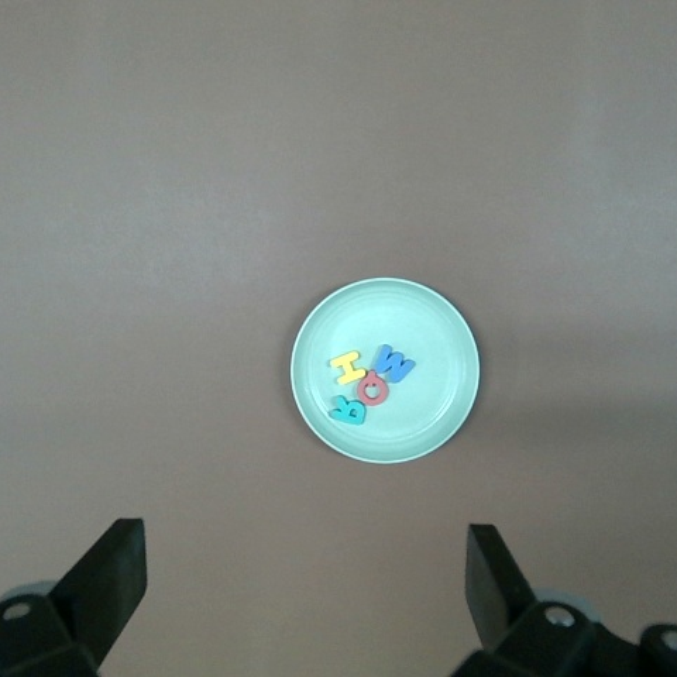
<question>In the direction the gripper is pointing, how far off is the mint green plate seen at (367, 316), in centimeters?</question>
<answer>43.8 centimeters</answer>
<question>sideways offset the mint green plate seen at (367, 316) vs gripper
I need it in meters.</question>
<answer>right 0.038 meters</answer>
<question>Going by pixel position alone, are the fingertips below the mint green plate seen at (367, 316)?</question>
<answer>yes</answer>
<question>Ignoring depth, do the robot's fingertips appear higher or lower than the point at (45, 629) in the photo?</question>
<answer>higher</answer>
